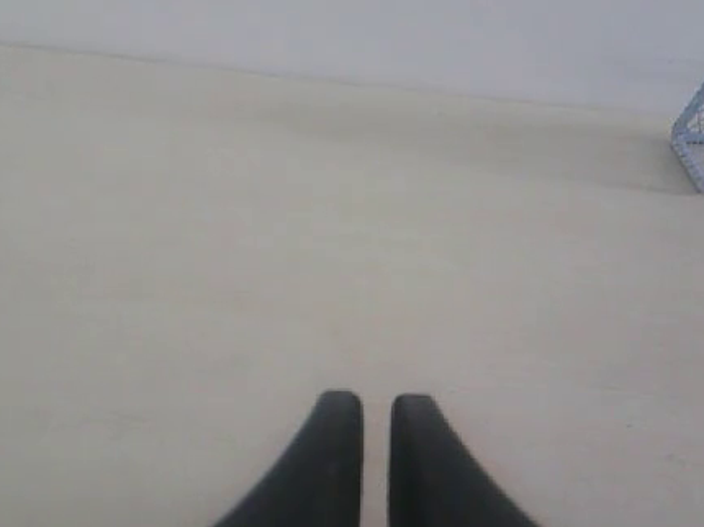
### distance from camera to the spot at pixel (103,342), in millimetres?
Its depth is about 399 millimetres.

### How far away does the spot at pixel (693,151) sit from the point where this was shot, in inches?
It's about 23.3 inches away.

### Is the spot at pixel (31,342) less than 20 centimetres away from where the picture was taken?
No

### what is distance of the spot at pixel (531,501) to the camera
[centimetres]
I'd say 33.3 centimetres.

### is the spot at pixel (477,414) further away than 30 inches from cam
No

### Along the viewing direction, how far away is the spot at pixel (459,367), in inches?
15.6 inches or so.

